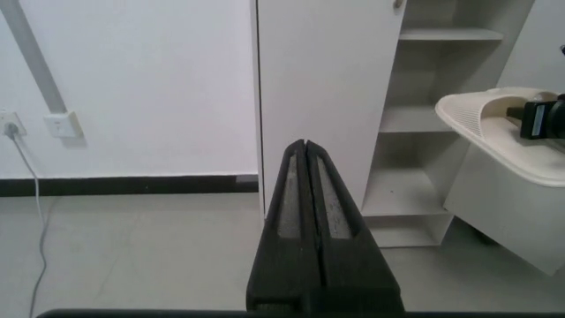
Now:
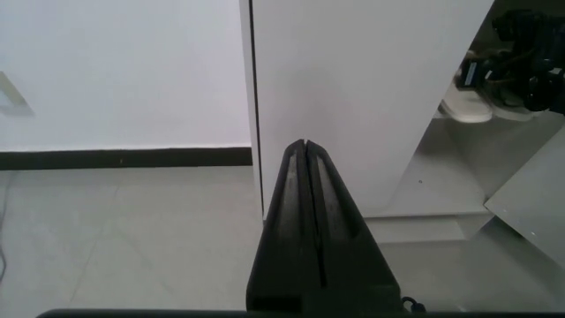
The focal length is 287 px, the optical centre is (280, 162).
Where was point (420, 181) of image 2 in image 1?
[389, 191]
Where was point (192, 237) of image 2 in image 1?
[206, 244]
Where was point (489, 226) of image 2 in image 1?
[453, 231]
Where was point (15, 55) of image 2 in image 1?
[87, 100]
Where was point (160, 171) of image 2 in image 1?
[179, 195]
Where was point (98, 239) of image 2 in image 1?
[126, 248]
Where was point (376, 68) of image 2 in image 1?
[337, 92]
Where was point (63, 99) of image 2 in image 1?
[112, 133]
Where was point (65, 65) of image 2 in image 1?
[121, 108]
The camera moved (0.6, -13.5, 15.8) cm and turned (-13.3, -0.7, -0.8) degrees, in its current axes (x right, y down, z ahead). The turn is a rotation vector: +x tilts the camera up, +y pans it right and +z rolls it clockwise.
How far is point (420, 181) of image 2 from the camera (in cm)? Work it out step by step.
In image 1: (389, 191)
Lens distortion: small
Corrected for the turn = (389, 191) rotated by (13.3, 0.7, 0.8) degrees = (393, 126)
Parallax in y = 126 − 181 = -55 px
Pixels from centre = 126 − 162 = -36 px
Depth = (focal length × move down − pixels from centre × move ahead) ÷ parallax = (287 × (-13.5) − (-36) × 15.8) ÷ (-55) = (-3874.5 − (-568.8)) ÷ (-55) = -3305.7 ÷ (-55) = 60.1 cm
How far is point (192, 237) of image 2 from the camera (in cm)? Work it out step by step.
In image 1: (206, 244)
Lens distortion: small
Corrected for the turn = (206, 244) rotated by (13.3, 0.7, 0.8) degrees = (212, 174)
Parallax in y = 174 − 237 = -63 px
Pixels from centre = 174 − 162 = 12 px
Depth = (focal length × move down − pixels from centre × move ahead) ÷ parallax = (287 × (-13.5) − 12 × 15.8) ÷ (-63) = (-3874.5 − 189.6) ÷ (-63) = -4064.1 ÷ (-63) = 64.5 cm
